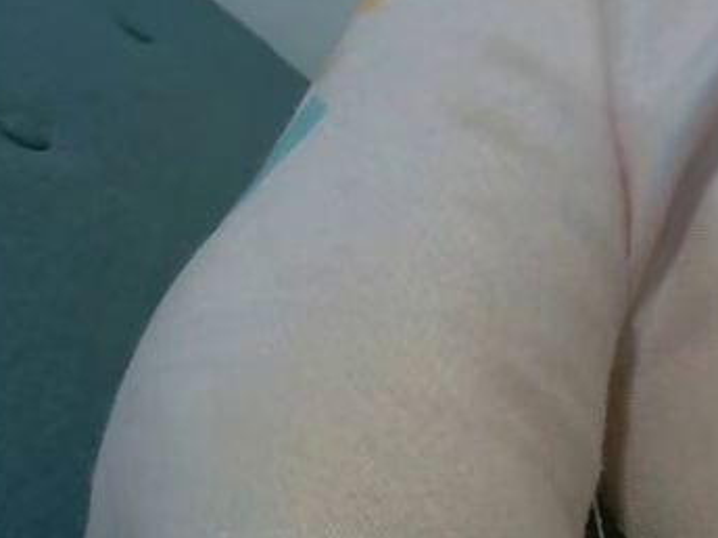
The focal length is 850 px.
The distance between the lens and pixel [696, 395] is 90 mm.
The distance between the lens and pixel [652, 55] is 108 mm.
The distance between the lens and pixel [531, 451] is 70 mm.
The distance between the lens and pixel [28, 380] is 304 mm.
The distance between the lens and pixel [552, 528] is 66 mm.
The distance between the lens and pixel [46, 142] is 450 mm.
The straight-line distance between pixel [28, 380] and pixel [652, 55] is 258 mm.
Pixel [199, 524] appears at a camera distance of 65 mm.
